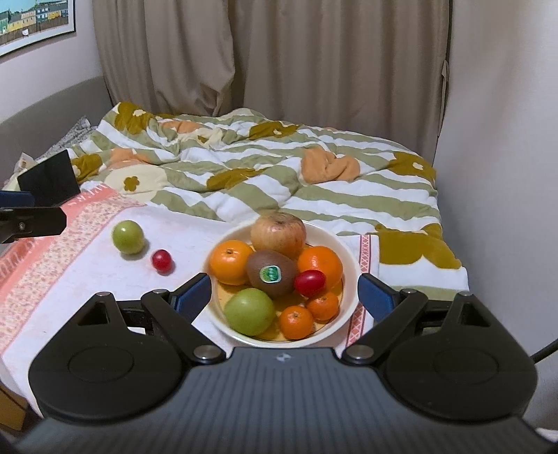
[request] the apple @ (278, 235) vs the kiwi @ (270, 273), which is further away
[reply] the apple
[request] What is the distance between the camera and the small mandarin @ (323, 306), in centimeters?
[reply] 27.4 cm
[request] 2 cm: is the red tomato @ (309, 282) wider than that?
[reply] yes
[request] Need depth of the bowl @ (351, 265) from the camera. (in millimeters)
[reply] 323 mm
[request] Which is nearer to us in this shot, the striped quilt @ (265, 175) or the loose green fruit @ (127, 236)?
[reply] the loose green fruit
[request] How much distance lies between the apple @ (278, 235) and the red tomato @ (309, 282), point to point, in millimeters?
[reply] 75 mm
